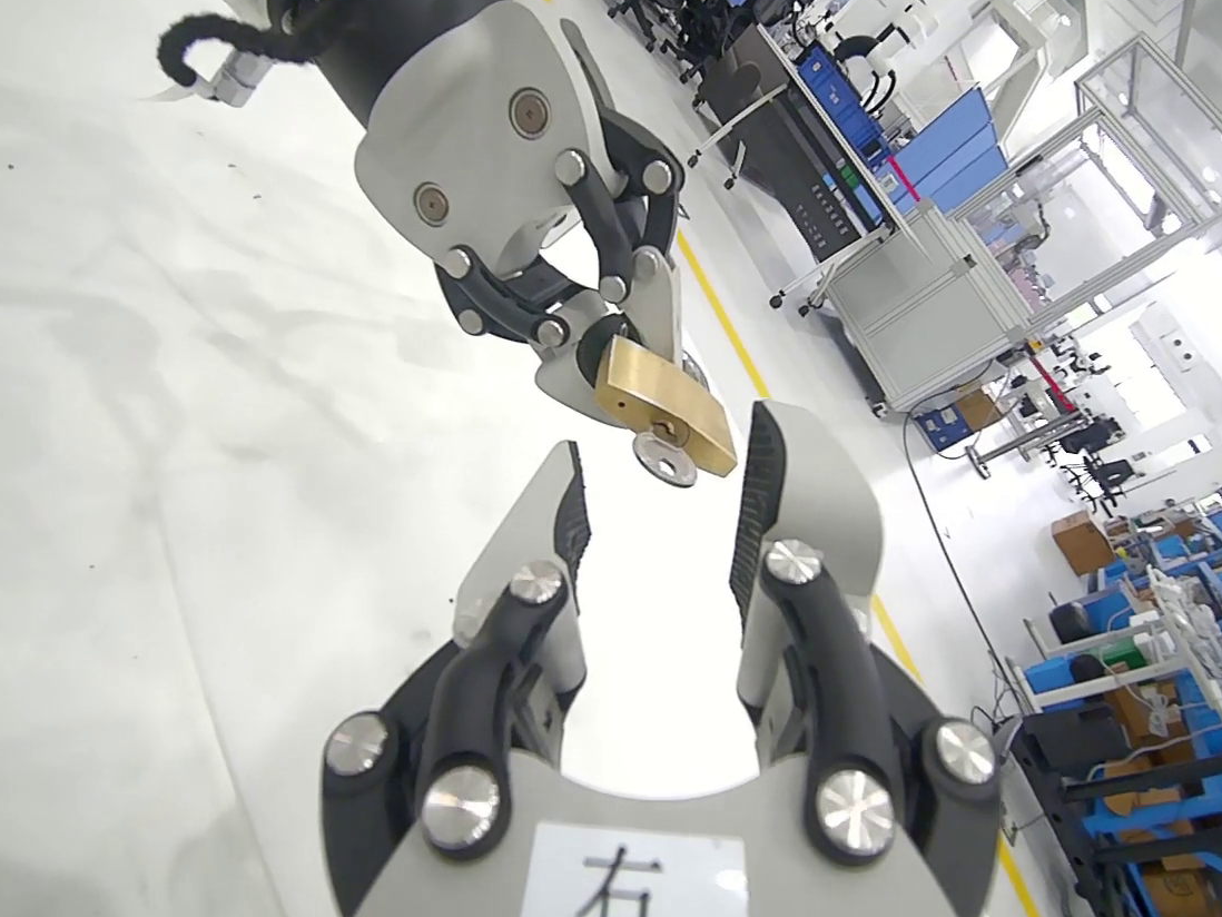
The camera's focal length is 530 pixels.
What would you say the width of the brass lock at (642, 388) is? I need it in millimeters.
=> 21 mm.
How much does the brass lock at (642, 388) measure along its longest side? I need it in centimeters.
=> 5 cm.
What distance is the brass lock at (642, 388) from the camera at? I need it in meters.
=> 0.15 m.
